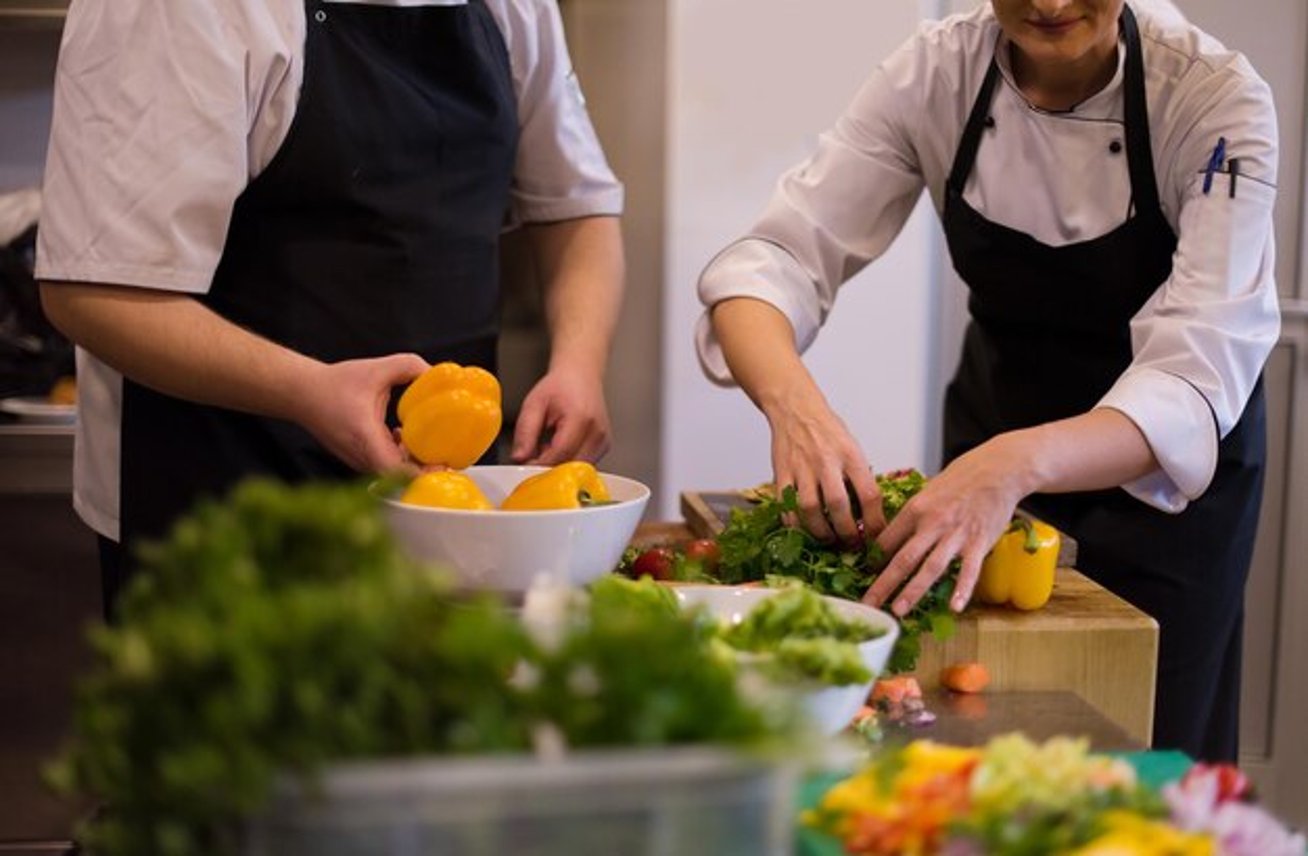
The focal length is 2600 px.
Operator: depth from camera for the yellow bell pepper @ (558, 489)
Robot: Approx. 8.1 ft
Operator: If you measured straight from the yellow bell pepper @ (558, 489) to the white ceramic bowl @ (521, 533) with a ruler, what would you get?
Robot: Approx. 0.3 ft
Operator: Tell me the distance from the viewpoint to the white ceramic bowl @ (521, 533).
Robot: Approx. 7.8 ft
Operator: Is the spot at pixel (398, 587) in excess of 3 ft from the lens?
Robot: Yes
